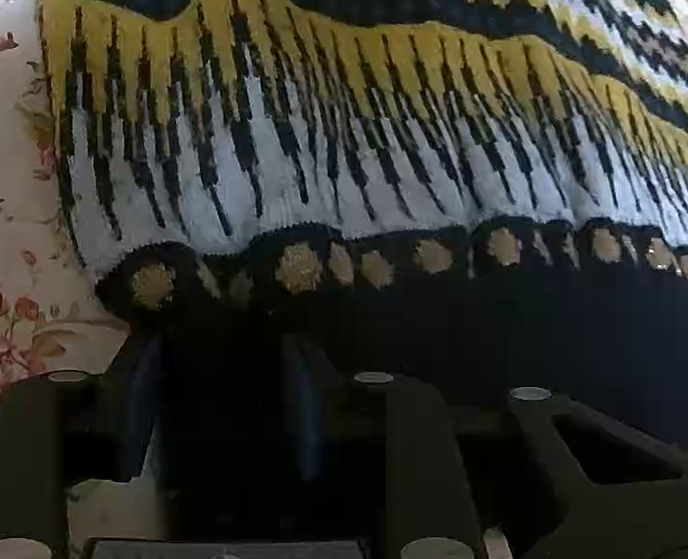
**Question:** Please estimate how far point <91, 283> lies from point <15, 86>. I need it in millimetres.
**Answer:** Best guess: 58 millimetres.

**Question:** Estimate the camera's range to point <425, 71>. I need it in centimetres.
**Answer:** Somewhere near 23.3 centimetres.

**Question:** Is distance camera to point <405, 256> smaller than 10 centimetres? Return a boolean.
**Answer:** false

